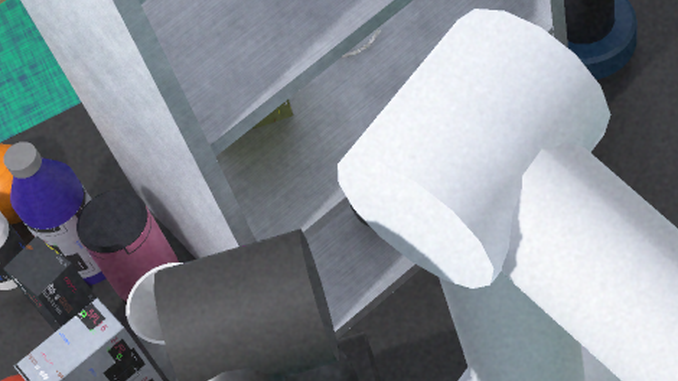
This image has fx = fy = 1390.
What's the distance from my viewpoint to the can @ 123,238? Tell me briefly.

Around 122.8 cm.

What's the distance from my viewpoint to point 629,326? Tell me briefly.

Around 72.6 cm.

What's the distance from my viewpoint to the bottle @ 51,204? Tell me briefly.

Around 124.8 cm.

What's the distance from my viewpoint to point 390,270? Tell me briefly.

Around 128.2 cm.

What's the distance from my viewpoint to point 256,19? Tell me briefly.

Around 103.1 cm.

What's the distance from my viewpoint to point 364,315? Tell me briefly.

Around 127.7 cm.

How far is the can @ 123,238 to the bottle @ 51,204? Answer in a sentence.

I'd say 7.6 cm.

